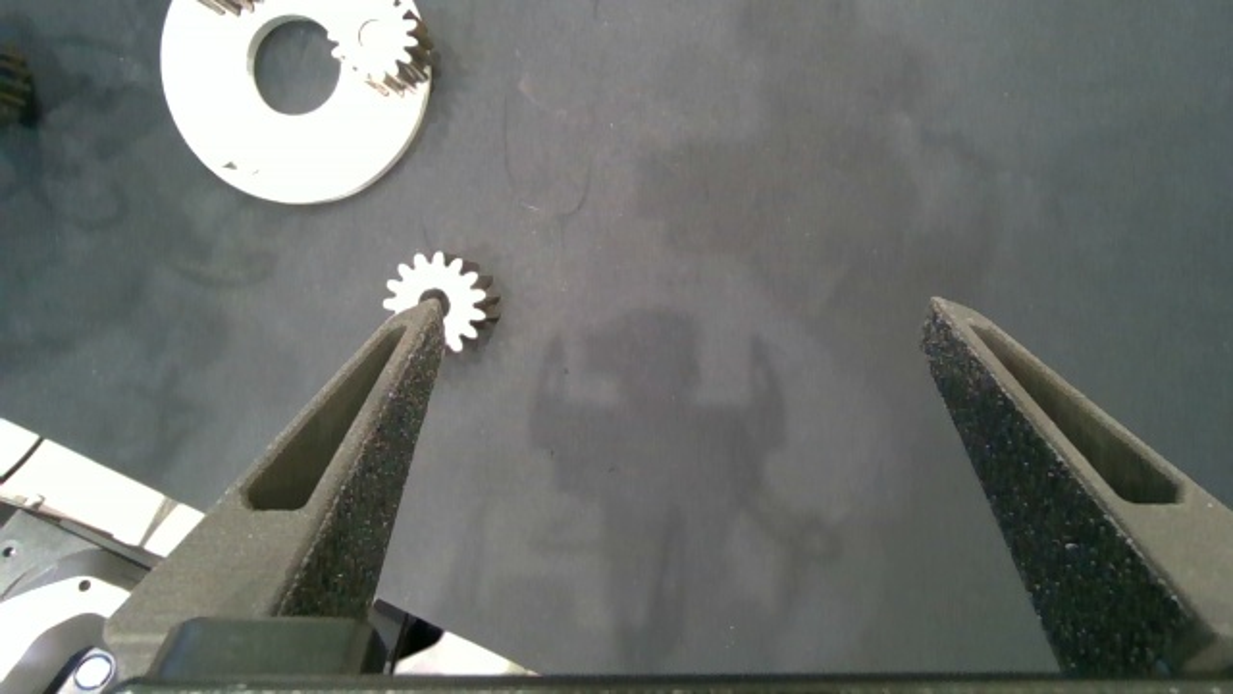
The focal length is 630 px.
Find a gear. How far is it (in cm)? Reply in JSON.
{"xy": [447, 280], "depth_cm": 31.5}
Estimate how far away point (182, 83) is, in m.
0.319
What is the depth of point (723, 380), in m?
0.329
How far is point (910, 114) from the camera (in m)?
0.316
